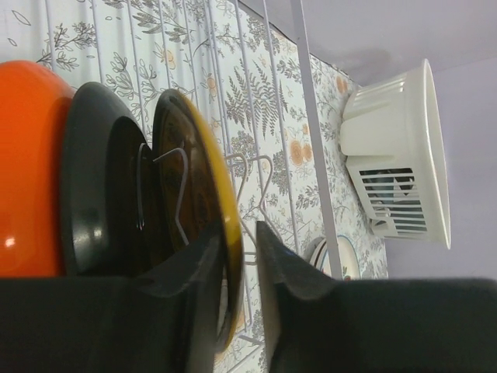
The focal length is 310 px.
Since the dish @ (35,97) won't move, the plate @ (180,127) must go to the left in the image to meet it.
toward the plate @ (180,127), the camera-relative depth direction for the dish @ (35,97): farther
